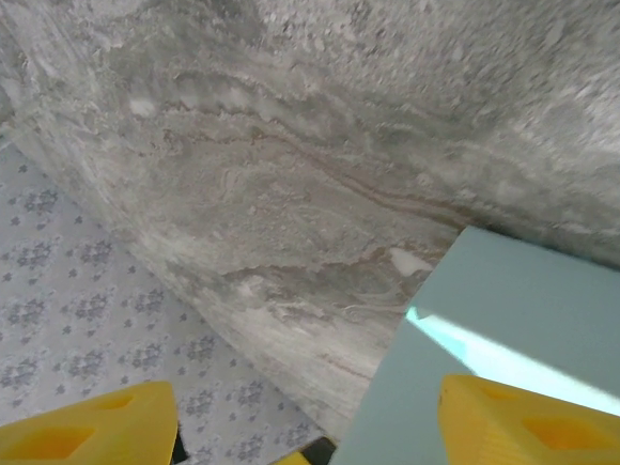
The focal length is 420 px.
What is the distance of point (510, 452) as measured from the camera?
0.064 meters

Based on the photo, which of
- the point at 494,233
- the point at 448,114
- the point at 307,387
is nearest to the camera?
the point at 448,114

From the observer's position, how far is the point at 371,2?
0.114 meters

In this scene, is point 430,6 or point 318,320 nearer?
point 430,6

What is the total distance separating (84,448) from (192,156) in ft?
0.693

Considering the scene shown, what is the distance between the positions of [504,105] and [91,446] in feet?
0.391

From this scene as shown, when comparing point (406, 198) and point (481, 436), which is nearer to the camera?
point (481, 436)

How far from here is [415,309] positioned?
0.425 feet

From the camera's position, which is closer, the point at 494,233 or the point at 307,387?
the point at 494,233

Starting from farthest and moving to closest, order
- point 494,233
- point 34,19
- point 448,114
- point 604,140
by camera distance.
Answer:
point 34,19 > point 494,233 > point 448,114 > point 604,140

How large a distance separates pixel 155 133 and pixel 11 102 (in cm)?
29.0

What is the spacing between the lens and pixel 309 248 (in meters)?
0.244

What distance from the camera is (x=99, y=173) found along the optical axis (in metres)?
0.418

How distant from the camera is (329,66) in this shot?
0.456ft

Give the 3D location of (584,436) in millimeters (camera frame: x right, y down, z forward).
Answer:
(45, 34, 69)

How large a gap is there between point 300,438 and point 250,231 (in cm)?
56.5

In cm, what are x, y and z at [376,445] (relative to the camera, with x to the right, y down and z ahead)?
(2.1, 6.6, 12.7)

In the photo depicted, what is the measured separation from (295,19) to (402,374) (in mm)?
117

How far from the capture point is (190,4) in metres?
0.159

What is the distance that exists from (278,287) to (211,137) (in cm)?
14.1

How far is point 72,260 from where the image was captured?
0.647 m

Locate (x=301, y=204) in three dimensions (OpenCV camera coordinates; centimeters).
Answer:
(-0.4, -1.4, 21.4)

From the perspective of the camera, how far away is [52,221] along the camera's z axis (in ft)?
2.130
